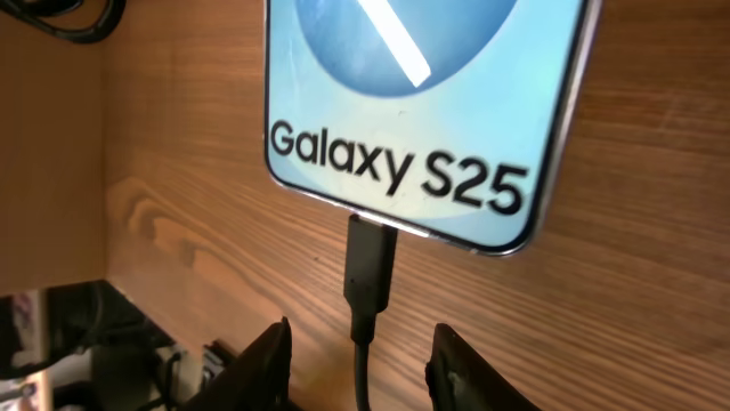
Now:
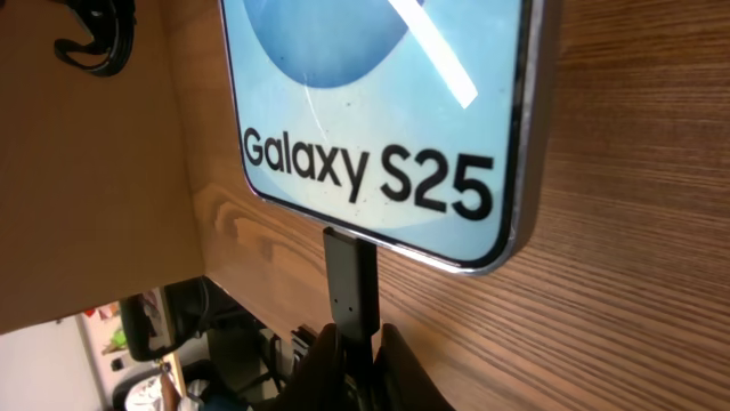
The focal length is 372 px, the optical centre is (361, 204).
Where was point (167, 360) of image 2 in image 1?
[32, 380]
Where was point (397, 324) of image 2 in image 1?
[323, 341]
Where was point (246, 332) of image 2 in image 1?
[140, 351]
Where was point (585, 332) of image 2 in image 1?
[504, 353]
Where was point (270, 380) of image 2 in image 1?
[161, 407]
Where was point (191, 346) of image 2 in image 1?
[68, 364]
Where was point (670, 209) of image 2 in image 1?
[584, 243]
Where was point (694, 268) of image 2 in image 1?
[598, 296]
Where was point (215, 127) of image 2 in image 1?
[147, 117]
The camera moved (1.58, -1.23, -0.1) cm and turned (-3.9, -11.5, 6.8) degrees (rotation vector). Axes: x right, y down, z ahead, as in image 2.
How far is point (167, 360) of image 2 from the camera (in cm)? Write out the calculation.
Same point in image 1: (32, 380)
Lens distortion: small
With the camera's turn undone = (32, 380) rotated by (3.9, 11.5, -6.8) degrees = (170, 357)
Shift in x = 170 − 167 = 3 px, too small to triangulate
Depth ≈ 206.4 cm
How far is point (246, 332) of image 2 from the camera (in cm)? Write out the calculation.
Same point in image 1: (140, 351)
Lens distortion: small
With the camera's turn undone = (140, 351) rotated by (3.9, 11.5, -6.8) degrees = (250, 330)
Shift in x = 250 − 246 = 4 px, too small to triangulate
Depth ≈ 247.4 cm
